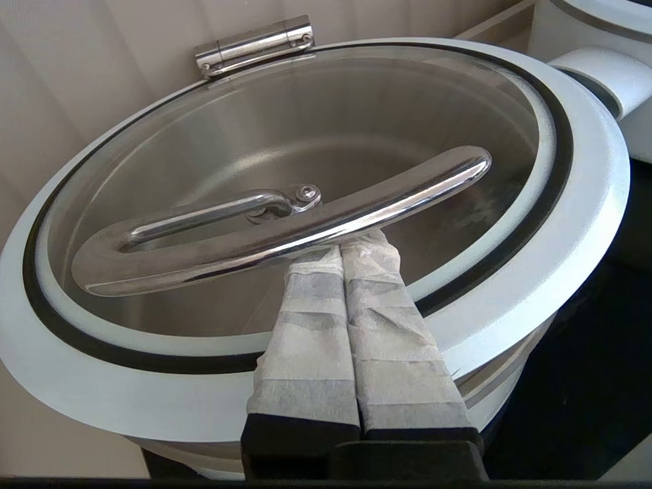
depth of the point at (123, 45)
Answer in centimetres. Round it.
39
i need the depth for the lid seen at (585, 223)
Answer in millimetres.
165
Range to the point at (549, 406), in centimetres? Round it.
31
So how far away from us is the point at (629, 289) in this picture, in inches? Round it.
14
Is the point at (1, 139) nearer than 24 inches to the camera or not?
yes
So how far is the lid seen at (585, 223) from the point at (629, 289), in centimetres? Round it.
24
